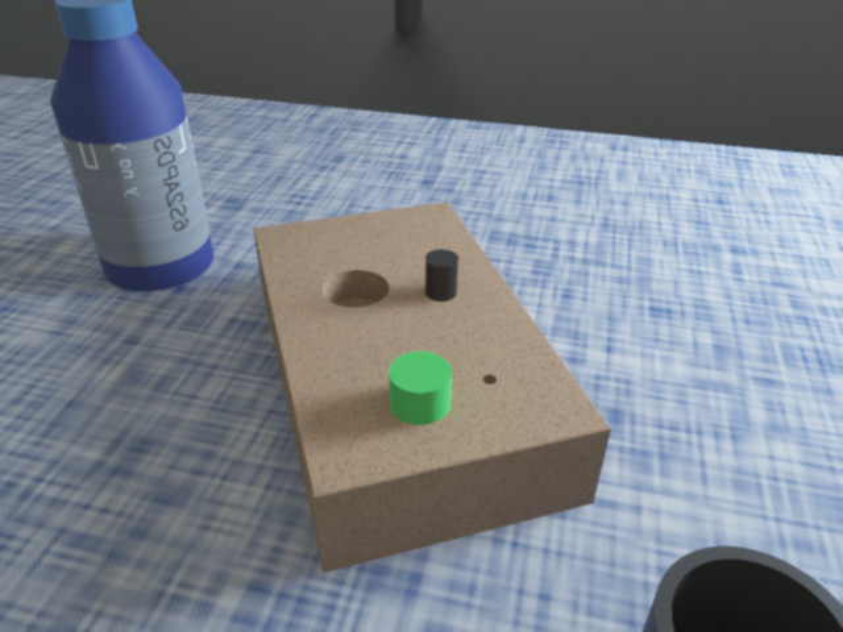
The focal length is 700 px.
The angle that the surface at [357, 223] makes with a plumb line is 90 degrees.
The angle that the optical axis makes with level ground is 37 degrees.
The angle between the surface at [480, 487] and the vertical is 0 degrees.
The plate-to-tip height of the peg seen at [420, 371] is 0.6 inches.
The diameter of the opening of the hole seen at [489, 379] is 0.2 inches.
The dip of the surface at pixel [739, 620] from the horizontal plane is 89 degrees.
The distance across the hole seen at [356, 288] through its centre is 1.1 inches.
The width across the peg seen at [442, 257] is 0.5 inches.
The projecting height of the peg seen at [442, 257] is 0.7 inches.
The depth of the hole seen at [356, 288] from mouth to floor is 0.6 inches.
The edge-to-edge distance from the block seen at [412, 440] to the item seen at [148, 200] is 1.5 inches.
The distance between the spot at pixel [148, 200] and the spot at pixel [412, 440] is 7.4 inches.
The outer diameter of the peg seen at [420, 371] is 0.8 inches.
